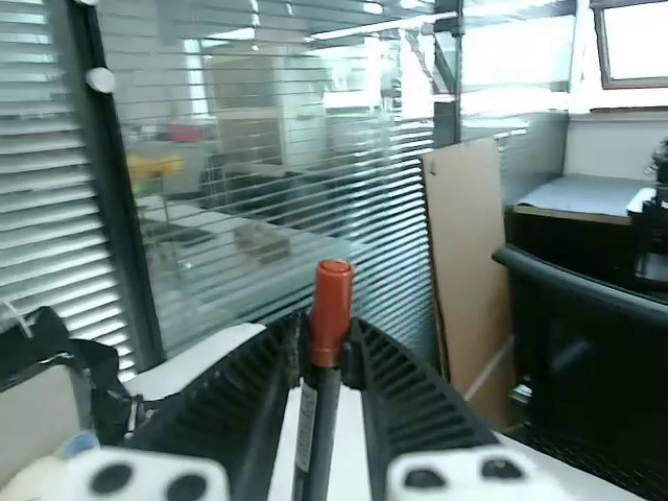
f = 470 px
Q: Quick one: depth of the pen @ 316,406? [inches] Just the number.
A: 5.2
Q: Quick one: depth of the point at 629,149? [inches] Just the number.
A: 68.1
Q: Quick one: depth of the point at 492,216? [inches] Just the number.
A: 55.2
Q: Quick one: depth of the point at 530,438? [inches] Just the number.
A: 28.7
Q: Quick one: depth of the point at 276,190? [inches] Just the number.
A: 34.8
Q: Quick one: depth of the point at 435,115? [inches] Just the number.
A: 47.4
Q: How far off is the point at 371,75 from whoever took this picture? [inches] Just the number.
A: 39.8
